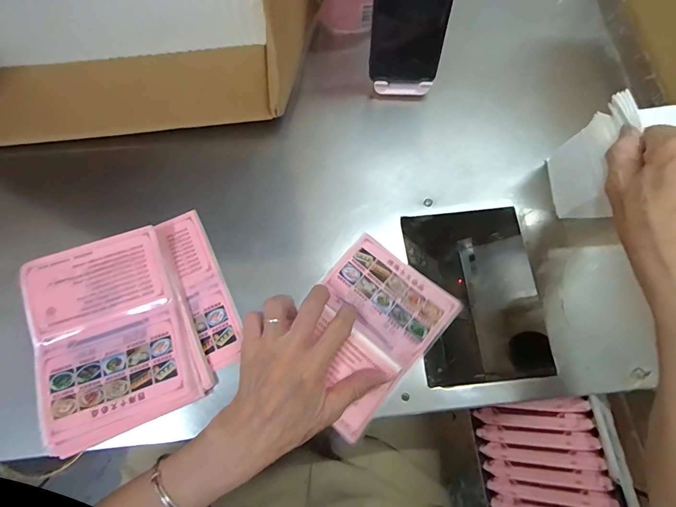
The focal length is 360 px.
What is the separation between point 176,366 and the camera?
0.32 m

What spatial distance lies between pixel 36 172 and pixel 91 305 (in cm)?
23.6

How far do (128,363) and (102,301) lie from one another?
0.219 feet

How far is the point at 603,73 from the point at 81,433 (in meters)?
0.67

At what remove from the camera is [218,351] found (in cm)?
34.0

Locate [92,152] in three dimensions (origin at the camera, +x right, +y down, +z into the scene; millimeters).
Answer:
(-281, -115, 412)

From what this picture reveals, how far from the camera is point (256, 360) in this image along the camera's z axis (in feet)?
0.99

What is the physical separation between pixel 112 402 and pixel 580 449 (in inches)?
17.42

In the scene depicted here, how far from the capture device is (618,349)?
0.35 metres

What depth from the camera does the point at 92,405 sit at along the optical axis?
1.010 feet

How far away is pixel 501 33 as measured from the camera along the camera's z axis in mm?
454

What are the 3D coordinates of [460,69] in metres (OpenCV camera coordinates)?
(0.150, -0.224, 0.438)

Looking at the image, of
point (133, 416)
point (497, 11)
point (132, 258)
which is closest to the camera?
point (133, 416)

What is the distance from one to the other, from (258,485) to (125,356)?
0.27 metres

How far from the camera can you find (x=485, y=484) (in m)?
0.40

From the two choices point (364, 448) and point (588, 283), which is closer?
point (588, 283)

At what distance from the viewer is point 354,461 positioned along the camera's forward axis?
0.47m

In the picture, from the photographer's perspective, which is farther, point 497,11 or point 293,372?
point 497,11

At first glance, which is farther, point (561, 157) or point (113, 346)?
point (561, 157)

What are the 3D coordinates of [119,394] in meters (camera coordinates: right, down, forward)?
(-0.190, 0.123, 0.312)

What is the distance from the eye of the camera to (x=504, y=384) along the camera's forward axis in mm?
339

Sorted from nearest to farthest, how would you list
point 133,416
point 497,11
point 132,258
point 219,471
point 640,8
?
point 219,471, point 133,416, point 132,258, point 640,8, point 497,11
